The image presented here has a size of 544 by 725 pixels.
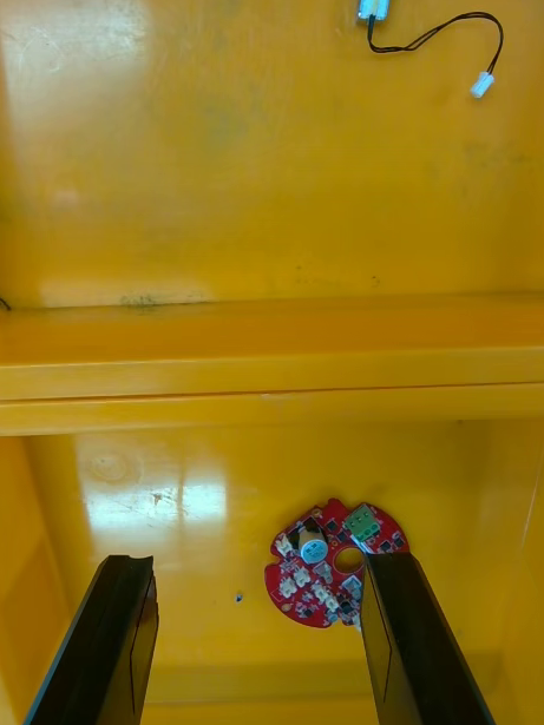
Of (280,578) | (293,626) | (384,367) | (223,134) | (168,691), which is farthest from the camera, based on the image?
(168,691)

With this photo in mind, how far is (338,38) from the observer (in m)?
0.191

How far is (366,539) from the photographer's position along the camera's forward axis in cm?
28.0

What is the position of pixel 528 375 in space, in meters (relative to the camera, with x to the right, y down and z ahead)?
(0.100, 0.005, 0.182)

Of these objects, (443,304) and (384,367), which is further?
(443,304)

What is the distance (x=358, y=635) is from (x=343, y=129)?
318 mm

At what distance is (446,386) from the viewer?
0.603 ft

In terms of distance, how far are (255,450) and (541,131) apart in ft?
0.697

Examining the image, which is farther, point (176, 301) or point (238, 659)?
point (238, 659)

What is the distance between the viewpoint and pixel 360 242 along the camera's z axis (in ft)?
0.735

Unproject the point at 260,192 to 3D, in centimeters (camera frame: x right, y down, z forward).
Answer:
(-0.6, -7.9, 21.4)

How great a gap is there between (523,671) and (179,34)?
1.372 ft

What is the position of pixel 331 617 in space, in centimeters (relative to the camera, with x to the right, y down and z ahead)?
(3.7, 15.9, 29.2)

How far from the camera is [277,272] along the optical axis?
0.751 ft

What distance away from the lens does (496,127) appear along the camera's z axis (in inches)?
8.11

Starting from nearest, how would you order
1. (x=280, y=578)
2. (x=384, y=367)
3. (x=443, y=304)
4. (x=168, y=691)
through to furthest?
(x=384, y=367)
(x=443, y=304)
(x=280, y=578)
(x=168, y=691)

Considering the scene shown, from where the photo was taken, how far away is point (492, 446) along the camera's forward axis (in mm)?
270

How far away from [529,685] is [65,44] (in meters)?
0.446

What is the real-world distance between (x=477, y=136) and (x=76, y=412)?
0.212 metres

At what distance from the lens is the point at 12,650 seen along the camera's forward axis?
9.77 inches

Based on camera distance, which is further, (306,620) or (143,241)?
(306,620)

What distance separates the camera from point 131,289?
0.230 m

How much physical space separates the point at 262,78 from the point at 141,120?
2.23 inches
